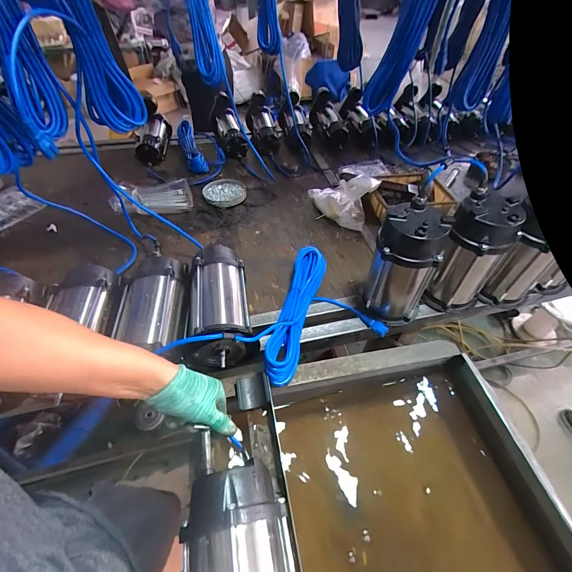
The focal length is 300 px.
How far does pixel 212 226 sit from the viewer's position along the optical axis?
3.020ft

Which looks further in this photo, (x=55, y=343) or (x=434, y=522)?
(x=434, y=522)

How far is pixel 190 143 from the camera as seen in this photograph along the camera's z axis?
1.19 m

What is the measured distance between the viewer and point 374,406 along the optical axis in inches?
29.16

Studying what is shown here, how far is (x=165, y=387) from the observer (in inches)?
16.33

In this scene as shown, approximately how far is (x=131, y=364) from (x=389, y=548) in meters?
0.64

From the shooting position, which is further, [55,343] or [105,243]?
[105,243]

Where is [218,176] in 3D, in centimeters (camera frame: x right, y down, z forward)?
(-23.7, -38.5, 107.0)

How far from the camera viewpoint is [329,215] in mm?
917

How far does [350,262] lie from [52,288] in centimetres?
69.0

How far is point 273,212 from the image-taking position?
3.120 ft

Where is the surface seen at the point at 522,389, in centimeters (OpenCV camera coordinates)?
(109.0, 47.9, 139.8)

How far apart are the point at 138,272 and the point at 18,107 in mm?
342

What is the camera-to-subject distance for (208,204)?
0.96 metres

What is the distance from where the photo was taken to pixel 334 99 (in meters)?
1.70

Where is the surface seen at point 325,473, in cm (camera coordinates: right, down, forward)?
(9.0, 42.9, 69.5)

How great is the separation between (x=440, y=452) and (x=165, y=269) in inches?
28.98

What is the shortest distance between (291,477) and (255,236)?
24.66 inches

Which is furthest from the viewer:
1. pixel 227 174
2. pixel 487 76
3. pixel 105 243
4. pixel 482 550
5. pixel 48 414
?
pixel 48 414

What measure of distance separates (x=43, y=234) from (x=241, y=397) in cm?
77.3

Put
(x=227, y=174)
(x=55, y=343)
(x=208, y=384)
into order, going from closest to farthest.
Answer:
(x=55, y=343), (x=208, y=384), (x=227, y=174)

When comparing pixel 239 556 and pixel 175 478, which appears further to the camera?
pixel 175 478

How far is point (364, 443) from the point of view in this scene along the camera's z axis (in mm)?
738
